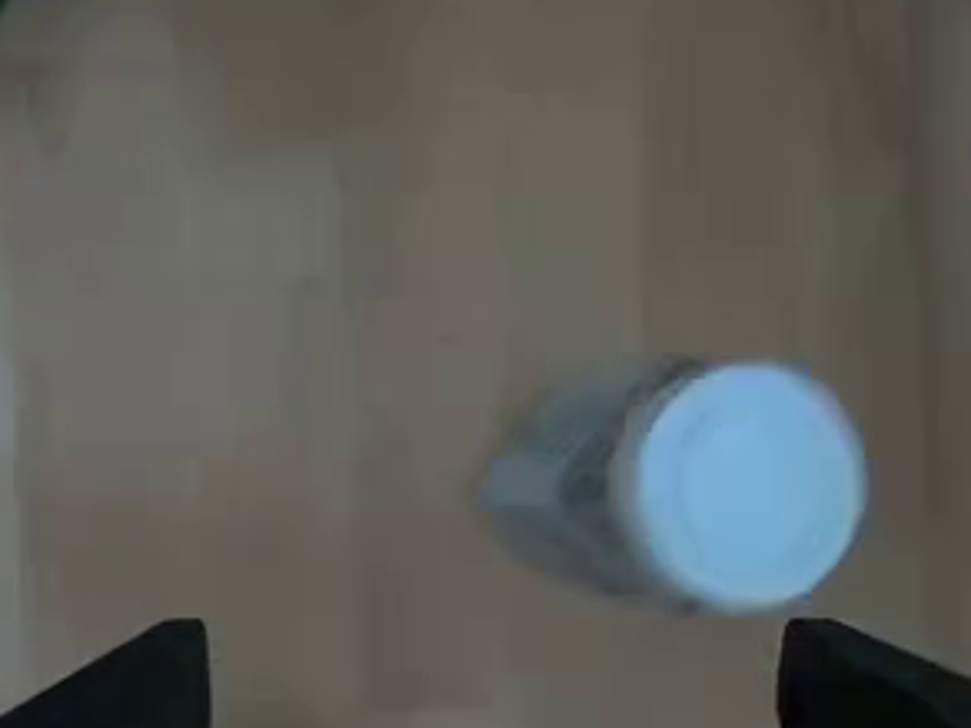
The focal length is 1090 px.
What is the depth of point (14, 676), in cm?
27.9
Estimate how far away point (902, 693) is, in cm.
8.6
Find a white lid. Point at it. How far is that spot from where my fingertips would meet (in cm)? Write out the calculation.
Where the fingertips would meet: at (501, 660), depth ≈ 10.9 cm
White lid: at (743, 457), depth ≈ 20.0 cm
Forward = object depth - fingertip depth = 20.0 - 10.9 = 9.1 cm
Right of the fingertips ≈ 5.3 cm
Down from the fingertips ≈ -2.2 cm
Distance = sqrt(forward^2 + right^2 + down^2) = sqrt(9.1^2 + 5.3^2 + (-2.2)^2) = 10.8 cm
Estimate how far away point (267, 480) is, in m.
0.290
